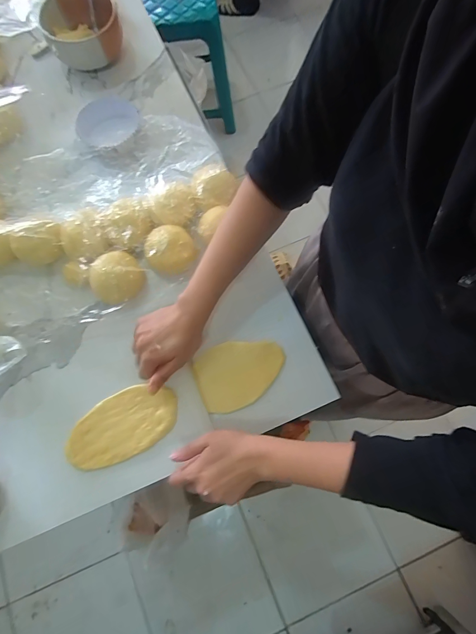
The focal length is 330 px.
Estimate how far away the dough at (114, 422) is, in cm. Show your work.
Opposite edges: (66, 457), (177, 398)
Physical size ≈ 16.4 cm
Size in the image = √((177 − 66)² + (457 − 398)²) = 126 px
Depth = focal length × physical size ÷ size in the image = 330 × 16.4 ÷ 126 = 43.0 cm
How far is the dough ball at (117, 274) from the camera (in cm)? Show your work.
Opposite edges: (88, 277), (145, 277)
Physical size ≈ 8.1 cm
Size in the image = 145 − 88 = 57 px
Depth = focal length × physical size ÷ size in the image = 330 × 8.1 ÷ 57 = 46.9 cm
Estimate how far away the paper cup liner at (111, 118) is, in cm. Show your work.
Opposite edges: (75, 122), (140, 122)
Physical size ≈ 10.7 cm
Size in the image = 140 − 75 = 65 px
Depth = focal length × physical size ÷ size in the image = 330 × 10.7 ÷ 65 = 54.3 cm
